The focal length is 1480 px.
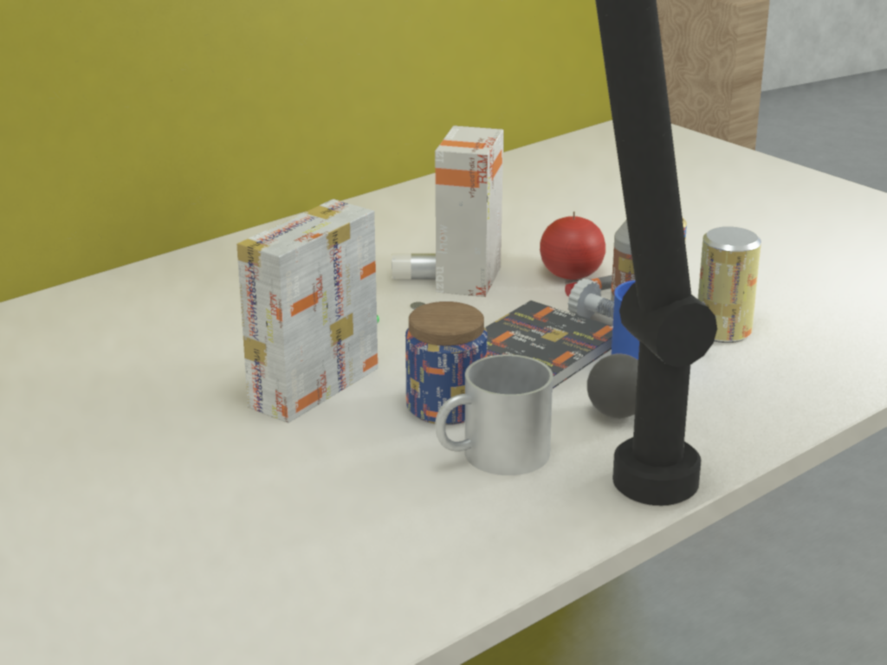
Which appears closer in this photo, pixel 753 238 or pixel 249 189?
pixel 753 238

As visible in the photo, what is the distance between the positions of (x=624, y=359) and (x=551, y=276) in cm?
36.7

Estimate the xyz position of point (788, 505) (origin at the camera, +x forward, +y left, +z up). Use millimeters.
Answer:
(2773, -645, -323)

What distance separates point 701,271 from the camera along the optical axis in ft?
5.598

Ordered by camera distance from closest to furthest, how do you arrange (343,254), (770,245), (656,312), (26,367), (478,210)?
(656,312) → (343,254) → (26,367) → (478,210) → (770,245)

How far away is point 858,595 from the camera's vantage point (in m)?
2.524

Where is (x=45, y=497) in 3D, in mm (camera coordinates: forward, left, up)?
(1427, 383, -159)

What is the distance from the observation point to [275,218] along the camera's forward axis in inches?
80.90

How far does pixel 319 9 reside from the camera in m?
1.981

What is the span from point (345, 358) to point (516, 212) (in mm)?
556

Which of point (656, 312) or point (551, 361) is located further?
point (551, 361)

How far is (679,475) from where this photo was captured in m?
1.399

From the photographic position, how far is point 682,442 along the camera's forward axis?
141.0 centimetres

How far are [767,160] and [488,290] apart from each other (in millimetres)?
651

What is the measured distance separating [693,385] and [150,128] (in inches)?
29.86

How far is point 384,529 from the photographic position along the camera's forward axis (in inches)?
54.25

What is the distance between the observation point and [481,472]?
1467mm
